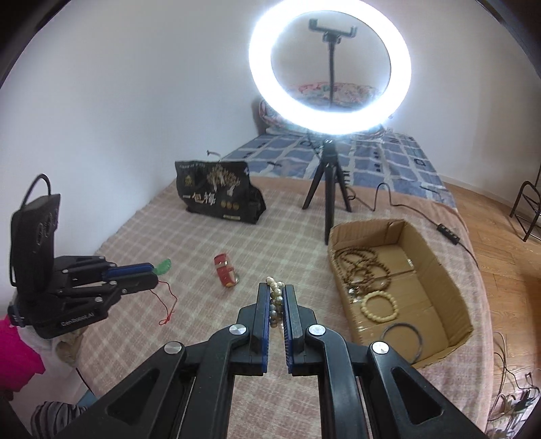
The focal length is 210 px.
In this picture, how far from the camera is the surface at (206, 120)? About 79.3 cm
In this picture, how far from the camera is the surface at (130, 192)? About 56.6 cm
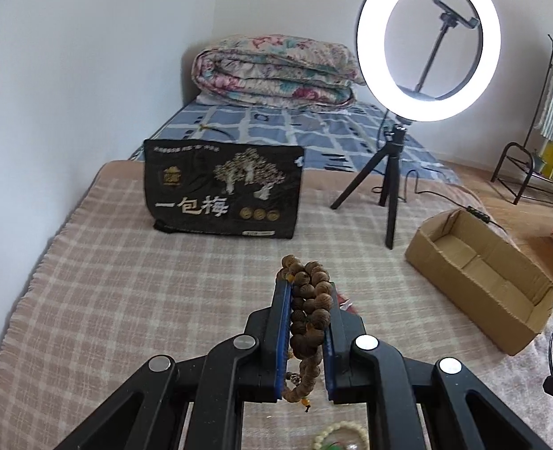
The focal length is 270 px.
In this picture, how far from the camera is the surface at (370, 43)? About 26.8 cm
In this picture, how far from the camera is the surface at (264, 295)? About 34.7 cm
